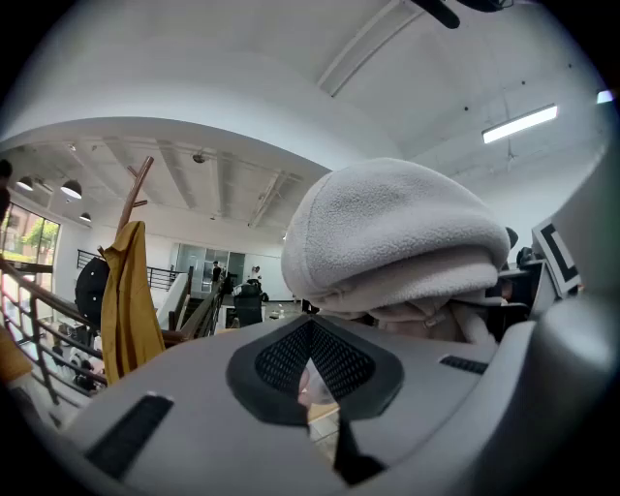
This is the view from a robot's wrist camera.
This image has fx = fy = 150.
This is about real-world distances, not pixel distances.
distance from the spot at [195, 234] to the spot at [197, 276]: 1.9 metres
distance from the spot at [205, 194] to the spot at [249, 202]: 1.5 metres
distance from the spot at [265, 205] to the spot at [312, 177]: 3.4 metres
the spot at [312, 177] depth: 1.1 metres
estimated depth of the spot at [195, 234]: 5.0 metres
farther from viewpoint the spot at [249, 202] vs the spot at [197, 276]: the spot at [197, 276]
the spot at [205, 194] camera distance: 3.9 metres
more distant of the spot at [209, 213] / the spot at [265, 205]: the spot at [209, 213]
